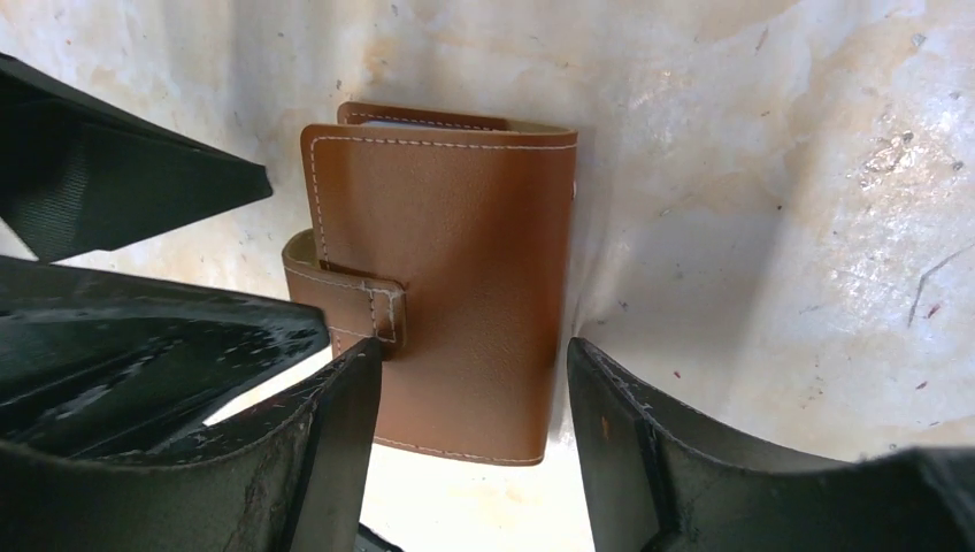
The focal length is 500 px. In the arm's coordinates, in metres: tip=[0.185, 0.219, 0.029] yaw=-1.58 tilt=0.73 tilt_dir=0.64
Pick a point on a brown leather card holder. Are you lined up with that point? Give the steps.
Brown leather card holder: at (428, 259)
Where the gripper would land if it went straight down: (474, 347)
Error right in the picture ≈ -0.007 m
Error up in the picture ≈ 0.029 m
Picture right, in the arm's axes = (cos(yaw), sin(yaw)) = (cos(-1.58), sin(-1.58)) = (-0.009, -1.000)
Picture up, in the arm's axes = (-sin(yaw), cos(yaw)) = (1.000, -0.009)
Move = error right · picture right + error up · picture up = -0.007 · (-0.009, -1.000) + 0.029 · (1.000, -0.009) = (0.029, 0.007) m
Target = tip + move = (0.185, 0.219) + (0.029, 0.007) = (0.214, 0.226) m
Length of the move = √(0.029² + 0.007²) = 0.030 m
Lined up (within 0.02 m)? 0.030 ≥ 0.02, so no
